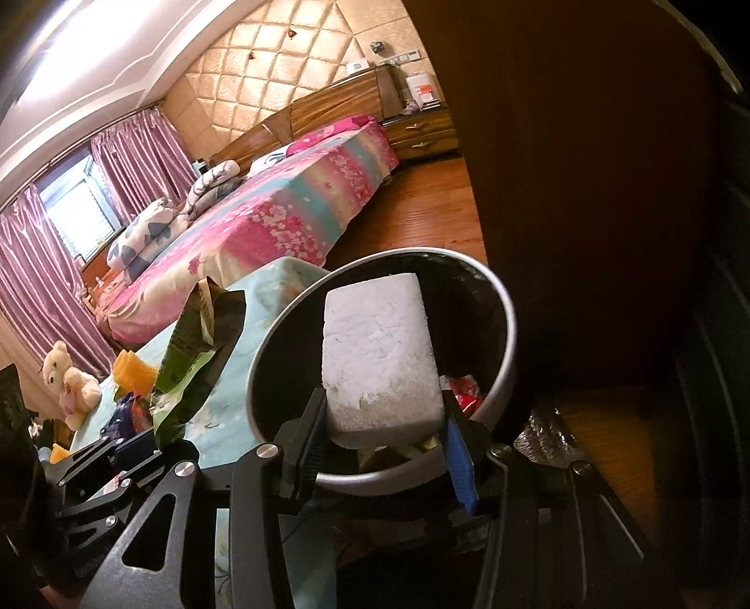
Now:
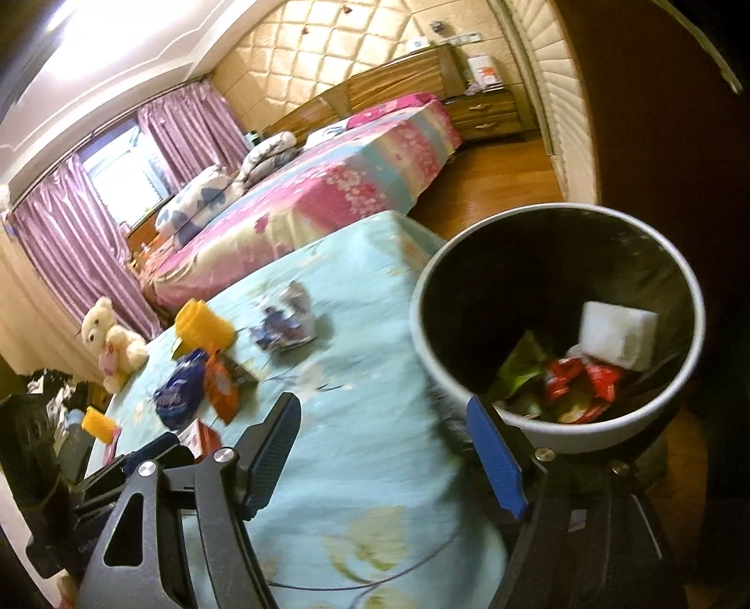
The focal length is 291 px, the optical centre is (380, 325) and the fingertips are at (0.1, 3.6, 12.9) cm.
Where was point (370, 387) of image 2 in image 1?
[233, 426]
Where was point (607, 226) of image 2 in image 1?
[447, 267]
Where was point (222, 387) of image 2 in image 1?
[144, 425]
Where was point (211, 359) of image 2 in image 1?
[134, 403]
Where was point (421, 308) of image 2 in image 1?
[255, 368]
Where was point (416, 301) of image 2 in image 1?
[254, 360]
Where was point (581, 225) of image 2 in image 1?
[423, 266]
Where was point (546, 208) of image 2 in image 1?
[390, 255]
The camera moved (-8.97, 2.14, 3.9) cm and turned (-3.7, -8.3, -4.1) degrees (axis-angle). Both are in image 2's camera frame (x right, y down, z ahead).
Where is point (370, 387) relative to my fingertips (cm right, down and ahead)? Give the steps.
Match in image 1: (233, 426)
Lens distortion: too large to triangulate
Depth ≈ 19.5 cm
Right of the camera = (x - centre x) × depth / focal length = (370 - 380) × 19.5 / 291 = -0.7 cm
Down from the camera = (y - centre y) × depth / focal length = (387 - 325) × 19.5 / 291 = 4.2 cm
From the fingertips = (right, down, depth) - fingertips = (-0.7, 4.2, 19.5) - (0.1, 3.6, 12.9) = (-0.8, 0.6, 6.6) cm
Between the fingers? no
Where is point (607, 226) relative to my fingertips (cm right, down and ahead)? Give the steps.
Match in image 1: (447, 267)
Lens distortion: too large to triangulate
Depth ≈ 16.1 cm
Right of the camera ≈ 17.2 cm
Down from the camera ≈ -7.5 cm
From the fingertips = (right, down, depth) - fingertips = (17.2, -7.5, 16.1) - (0.1, 3.6, 12.9) = (17.1, -11.1, 3.2) cm
Between the fingers? no
